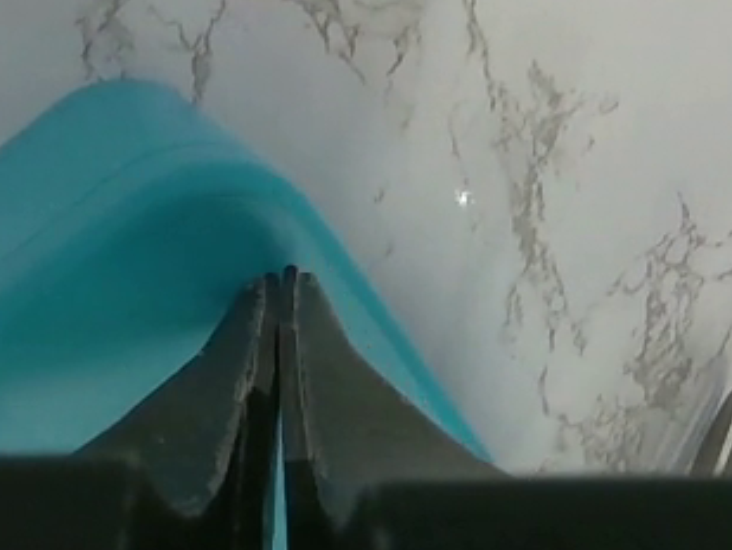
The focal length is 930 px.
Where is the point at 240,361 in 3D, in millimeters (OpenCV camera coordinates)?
(-14, 10, 105)

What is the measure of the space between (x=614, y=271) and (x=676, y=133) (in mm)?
44

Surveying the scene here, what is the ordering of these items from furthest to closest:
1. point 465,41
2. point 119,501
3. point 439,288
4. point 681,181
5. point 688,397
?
point 688,397, point 681,181, point 439,288, point 465,41, point 119,501

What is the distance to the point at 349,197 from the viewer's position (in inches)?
9.00

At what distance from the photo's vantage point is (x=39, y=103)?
184 mm

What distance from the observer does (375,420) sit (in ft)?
0.298

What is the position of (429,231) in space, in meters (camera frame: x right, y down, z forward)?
(0.016, -0.012, 0.244)

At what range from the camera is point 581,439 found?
0.997ft

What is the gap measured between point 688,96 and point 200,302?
0.572 ft

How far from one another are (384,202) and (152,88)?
7.0cm

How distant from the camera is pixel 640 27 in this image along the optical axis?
9.87 inches

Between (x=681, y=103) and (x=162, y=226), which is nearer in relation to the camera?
(x=162, y=226)

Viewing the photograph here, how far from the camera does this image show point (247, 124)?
0.208 metres

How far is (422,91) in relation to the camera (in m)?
0.226

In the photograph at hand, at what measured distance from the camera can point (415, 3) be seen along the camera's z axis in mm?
216

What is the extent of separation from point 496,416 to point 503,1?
0.398ft

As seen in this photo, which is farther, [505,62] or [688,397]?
[688,397]

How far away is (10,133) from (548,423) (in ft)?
0.603

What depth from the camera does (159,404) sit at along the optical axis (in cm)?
9.4

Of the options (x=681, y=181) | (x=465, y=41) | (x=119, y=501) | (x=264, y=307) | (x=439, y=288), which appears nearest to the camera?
(x=119, y=501)

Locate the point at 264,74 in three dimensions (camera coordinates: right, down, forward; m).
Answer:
(-0.023, -0.045, 0.206)

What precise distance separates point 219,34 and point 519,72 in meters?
0.082

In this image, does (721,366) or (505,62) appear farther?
(721,366)
